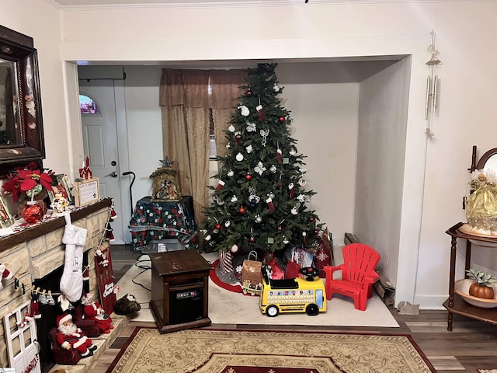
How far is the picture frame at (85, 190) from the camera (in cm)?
271.5
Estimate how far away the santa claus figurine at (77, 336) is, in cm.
235.9
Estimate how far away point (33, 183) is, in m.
2.242
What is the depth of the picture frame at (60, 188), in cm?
255.9
